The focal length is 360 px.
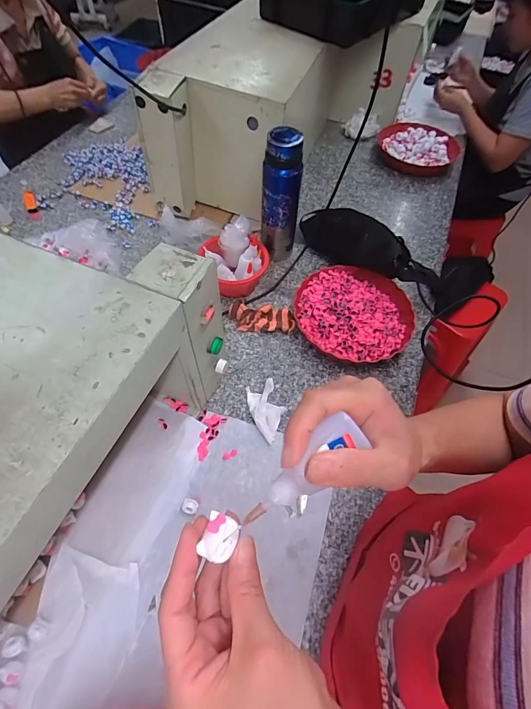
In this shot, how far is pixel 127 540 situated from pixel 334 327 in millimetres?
509

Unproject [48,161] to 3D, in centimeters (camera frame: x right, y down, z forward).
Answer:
(-63.8, -56.8, 104.7)

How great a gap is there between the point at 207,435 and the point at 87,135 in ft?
3.53

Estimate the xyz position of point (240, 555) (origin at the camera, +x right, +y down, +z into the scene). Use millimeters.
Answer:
(-15, 118, 210)

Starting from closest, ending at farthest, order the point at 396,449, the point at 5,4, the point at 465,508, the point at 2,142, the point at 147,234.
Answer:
1. the point at 396,449
2. the point at 465,508
3. the point at 147,234
4. the point at 5,4
5. the point at 2,142

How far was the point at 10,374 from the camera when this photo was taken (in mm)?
356

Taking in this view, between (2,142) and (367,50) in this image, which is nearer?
(367,50)

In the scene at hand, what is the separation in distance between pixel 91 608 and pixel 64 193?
0.97 meters

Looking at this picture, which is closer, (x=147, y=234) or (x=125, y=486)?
(x=125, y=486)

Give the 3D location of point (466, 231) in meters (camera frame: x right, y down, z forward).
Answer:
(0.828, -0.504, 1.465)

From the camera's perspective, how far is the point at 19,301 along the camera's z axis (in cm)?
40.6

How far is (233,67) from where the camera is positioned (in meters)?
0.76

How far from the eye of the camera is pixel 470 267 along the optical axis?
1154 mm

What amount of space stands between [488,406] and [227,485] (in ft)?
1.31

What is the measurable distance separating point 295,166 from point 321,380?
415mm

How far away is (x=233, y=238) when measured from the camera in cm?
74.7

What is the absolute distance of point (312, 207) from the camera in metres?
0.99

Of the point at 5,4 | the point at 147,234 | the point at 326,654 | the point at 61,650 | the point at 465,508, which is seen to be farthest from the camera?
the point at 5,4

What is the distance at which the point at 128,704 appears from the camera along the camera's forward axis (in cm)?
43.4

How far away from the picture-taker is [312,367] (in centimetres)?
71.4

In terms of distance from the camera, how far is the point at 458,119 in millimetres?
1224

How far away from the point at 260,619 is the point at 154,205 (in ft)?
3.06

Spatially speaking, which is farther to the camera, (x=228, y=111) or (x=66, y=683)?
(x=228, y=111)
